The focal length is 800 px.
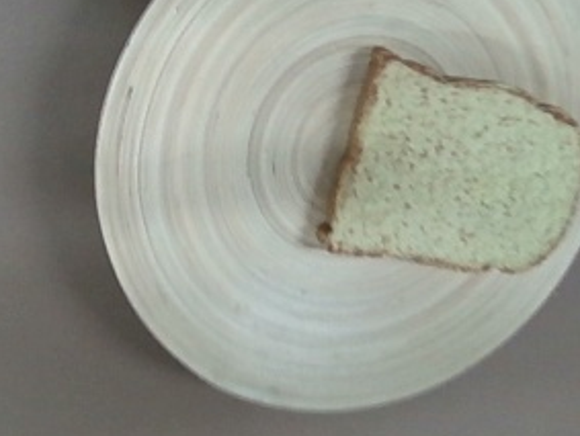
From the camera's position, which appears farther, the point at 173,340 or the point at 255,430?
the point at 255,430

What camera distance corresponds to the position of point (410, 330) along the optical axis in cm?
49.5

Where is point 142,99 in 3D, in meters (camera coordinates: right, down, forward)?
(-0.073, -0.059, 0.387)

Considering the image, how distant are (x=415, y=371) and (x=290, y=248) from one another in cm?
11.2

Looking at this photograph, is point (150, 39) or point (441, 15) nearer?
point (150, 39)

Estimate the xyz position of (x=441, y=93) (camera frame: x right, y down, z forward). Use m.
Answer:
(0.084, -0.070, 0.443)

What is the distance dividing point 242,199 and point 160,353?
4.40 inches

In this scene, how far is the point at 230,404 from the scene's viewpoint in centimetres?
50.9

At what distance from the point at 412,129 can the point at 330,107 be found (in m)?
0.048

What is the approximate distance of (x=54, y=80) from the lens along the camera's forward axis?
1.331 feet

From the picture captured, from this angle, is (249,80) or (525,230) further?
(525,230)

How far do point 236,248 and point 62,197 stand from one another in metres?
0.100

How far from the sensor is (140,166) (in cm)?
40.1

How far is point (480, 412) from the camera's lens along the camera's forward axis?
0.577 metres

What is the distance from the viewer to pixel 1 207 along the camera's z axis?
1.373ft

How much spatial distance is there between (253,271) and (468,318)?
0.141 m

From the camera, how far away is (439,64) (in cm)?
45.9

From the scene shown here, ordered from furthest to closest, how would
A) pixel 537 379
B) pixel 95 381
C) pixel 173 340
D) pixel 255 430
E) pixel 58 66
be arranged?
pixel 537 379
pixel 255 430
pixel 95 381
pixel 173 340
pixel 58 66

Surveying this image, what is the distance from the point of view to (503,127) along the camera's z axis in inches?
17.99

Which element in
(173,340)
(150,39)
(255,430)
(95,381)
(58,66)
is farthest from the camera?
(255,430)

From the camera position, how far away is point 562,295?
56.4cm

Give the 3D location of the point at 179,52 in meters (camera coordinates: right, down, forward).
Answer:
(-0.055, -0.082, 0.389)

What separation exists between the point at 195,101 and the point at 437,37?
5.69 inches
